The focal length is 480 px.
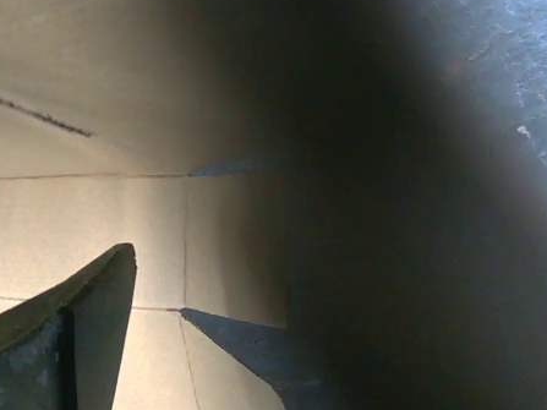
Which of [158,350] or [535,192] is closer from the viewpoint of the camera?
[535,192]

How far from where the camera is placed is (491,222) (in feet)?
0.940

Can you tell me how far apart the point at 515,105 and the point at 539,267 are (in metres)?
0.096

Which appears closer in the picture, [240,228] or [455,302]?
[455,302]

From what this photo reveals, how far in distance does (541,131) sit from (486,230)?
0.067 m

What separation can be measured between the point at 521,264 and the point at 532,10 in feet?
0.516

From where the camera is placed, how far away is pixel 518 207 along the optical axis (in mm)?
285

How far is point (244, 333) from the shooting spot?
0.305m

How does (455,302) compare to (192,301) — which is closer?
(455,302)

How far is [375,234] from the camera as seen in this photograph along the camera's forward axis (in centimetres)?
30.1

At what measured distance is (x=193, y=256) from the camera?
31.3 centimetres

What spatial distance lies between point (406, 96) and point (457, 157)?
0.050 metres

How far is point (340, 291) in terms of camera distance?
30.2 cm

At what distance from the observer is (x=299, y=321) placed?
0.997ft

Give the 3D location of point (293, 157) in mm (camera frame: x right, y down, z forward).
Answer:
(13, -32, 320)

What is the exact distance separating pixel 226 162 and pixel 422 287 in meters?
0.145

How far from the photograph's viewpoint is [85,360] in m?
0.102

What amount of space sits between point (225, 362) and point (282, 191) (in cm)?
11.5

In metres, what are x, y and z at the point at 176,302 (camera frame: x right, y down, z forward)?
(-0.063, 0.064, 0.309)

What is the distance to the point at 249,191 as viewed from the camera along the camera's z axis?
1.043 feet

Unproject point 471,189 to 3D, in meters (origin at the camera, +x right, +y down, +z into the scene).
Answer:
(0.118, -0.010, 0.292)
